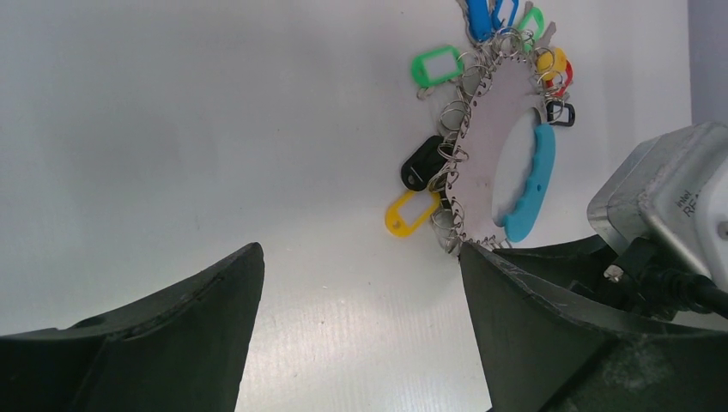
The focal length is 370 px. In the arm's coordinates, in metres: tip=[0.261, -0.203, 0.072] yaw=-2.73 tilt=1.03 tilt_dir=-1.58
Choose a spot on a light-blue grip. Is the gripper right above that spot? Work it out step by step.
Light-blue grip: pixel (519, 221)
Going straight down, the gripper lands at: (294, 241)
Gap right in the image ≈ 0.201 m
Gap up in the image ≈ 0.009 m
Image right, in the arm's axes = (cos(yaw), sin(yaw)) = (cos(-2.73), sin(-2.73)) = (-0.916, -0.400)
Image up, in the arm's axes = (-sin(yaw), cos(yaw)) = (0.400, -0.916)
Move = gap right * image right + gap up * image up = 0.201 * (-0.916, -0.400) + 0.009 * (0.400, -0.916) = (-0.181, -0.089) m
Goal = tip + move = (0.261, -0.203) + (-0.181, -0.089) = (0.080, -0.292) m
Length of the move = sqrt((-0.181)^2 + (-0.089)^2) = 0.202 m
Lined up (within 0.02 m)? 0.202 >= 0.02, so no
